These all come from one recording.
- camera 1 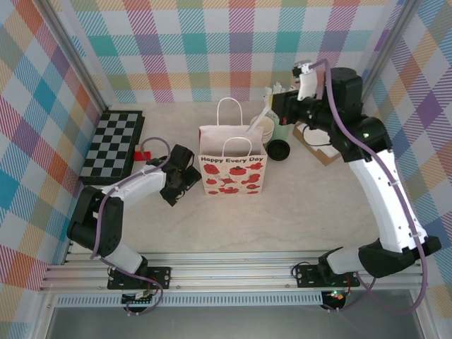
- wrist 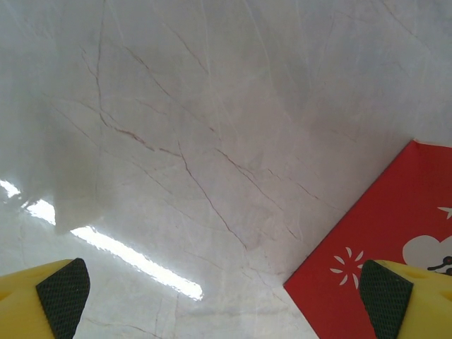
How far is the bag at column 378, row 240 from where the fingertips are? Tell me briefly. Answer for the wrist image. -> Approximately 9.0 centimetres.
